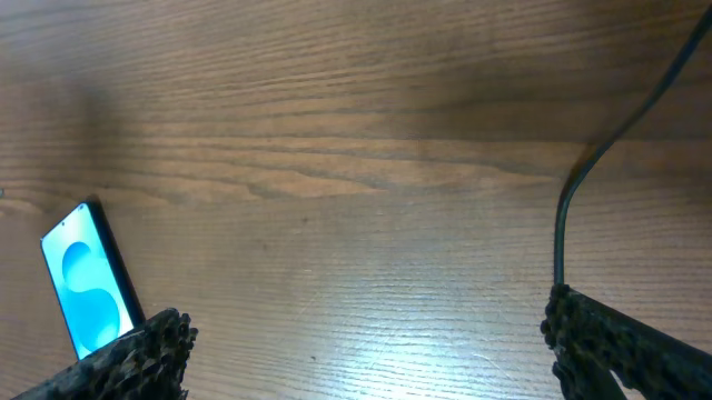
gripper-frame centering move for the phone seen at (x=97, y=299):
left: 22 cm, down: 13 cm
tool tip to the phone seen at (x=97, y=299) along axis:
17 cm
